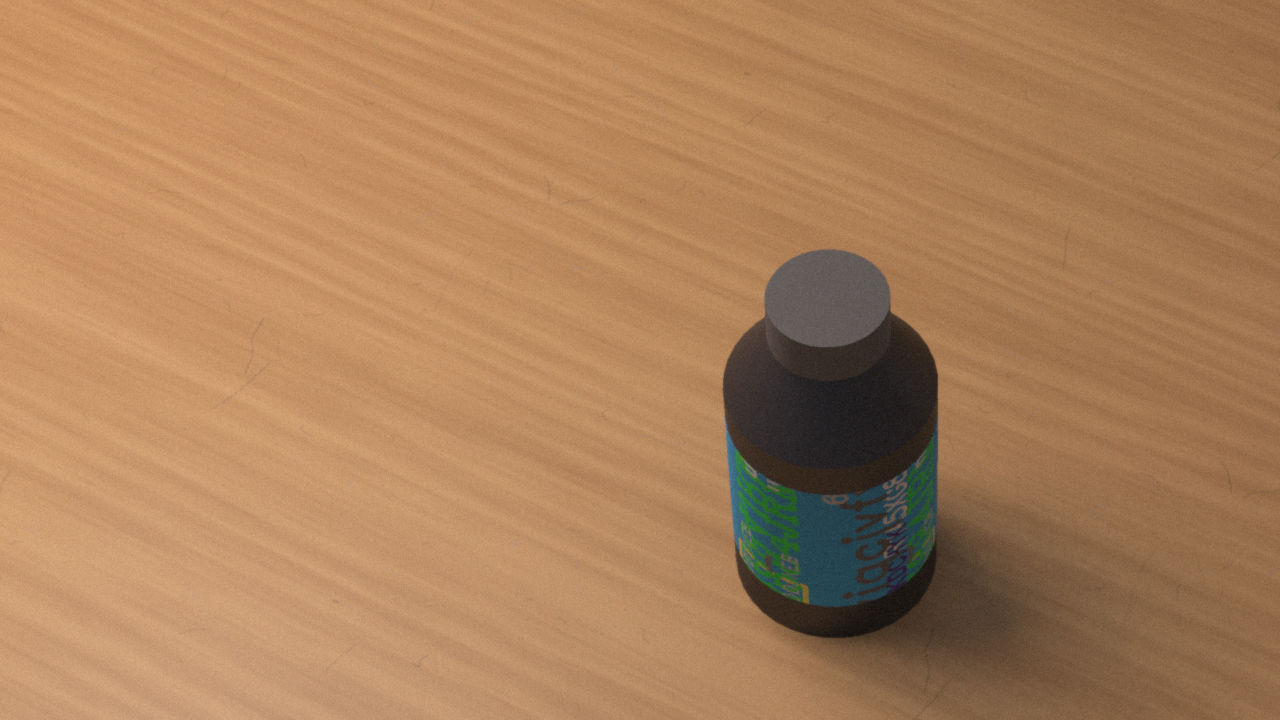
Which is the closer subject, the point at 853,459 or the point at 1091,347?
the point at 853,459

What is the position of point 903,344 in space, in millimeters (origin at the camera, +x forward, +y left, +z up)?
(770, -64, 4)

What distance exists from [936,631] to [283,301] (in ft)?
0.706

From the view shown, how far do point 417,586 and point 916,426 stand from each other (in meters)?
0.152

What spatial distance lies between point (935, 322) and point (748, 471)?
0.122 meters

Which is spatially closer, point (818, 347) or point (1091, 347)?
point (818, 347)

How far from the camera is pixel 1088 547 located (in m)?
0.836

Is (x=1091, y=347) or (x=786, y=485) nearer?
(x=786, y=485)

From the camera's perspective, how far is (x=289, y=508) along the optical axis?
2.825 ft

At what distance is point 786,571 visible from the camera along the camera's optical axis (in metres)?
0.805

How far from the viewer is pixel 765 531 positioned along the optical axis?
0.797 m

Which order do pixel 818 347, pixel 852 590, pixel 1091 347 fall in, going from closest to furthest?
1. pixel 818 347
2. pixel 852 590
3. pixel 1091 347

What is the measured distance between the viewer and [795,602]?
0.815 m

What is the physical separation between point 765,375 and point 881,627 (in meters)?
0.093

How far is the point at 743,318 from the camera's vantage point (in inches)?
35.08

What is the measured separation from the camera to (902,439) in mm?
767

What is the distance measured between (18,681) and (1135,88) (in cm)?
36.4

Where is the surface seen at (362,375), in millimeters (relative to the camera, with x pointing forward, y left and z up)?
(888, 77, -4)

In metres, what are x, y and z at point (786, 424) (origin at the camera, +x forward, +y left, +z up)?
(0.764, -0.035, -0.016)

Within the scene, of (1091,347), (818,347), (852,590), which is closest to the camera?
(818,347)

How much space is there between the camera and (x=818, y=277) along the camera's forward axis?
0.759m

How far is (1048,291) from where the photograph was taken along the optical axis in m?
0.890
